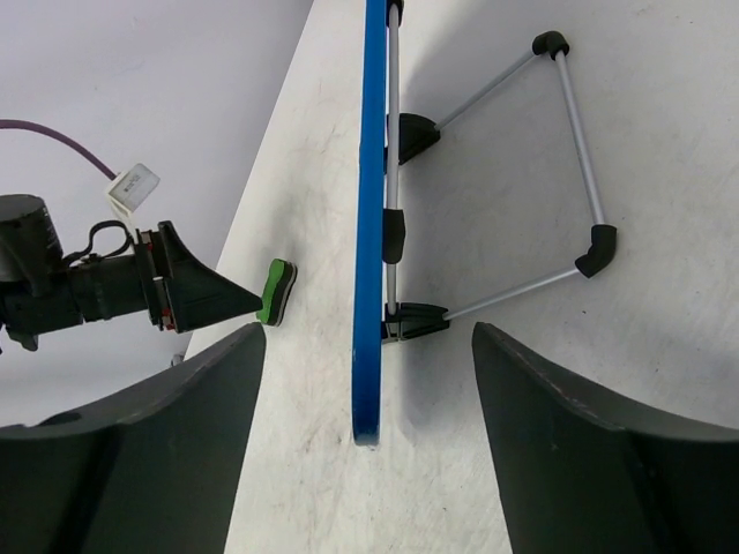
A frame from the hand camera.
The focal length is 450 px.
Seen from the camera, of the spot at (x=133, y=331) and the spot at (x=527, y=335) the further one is the spot at (x=133, y=331).
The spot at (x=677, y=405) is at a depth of 7.0 inches.
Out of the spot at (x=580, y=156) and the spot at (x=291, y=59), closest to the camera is the spot at (x=580, y=156).
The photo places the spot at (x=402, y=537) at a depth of 11.0 inches.
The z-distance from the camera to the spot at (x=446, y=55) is 14.4 inches.
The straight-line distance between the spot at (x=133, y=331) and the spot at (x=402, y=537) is 27.3 inches.
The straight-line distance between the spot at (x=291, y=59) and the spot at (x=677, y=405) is 30.2 inches.
